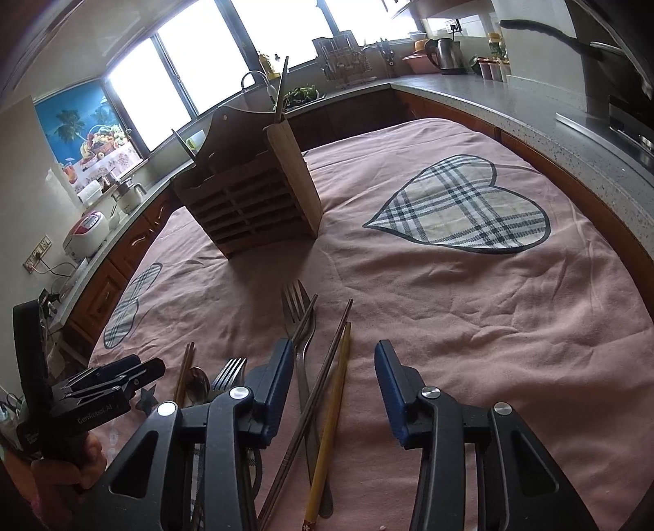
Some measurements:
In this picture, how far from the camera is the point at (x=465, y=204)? Approx. 9 inches.
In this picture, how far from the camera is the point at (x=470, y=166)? Approx. 11 inches.
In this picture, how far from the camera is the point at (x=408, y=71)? Approx. 44 inches.
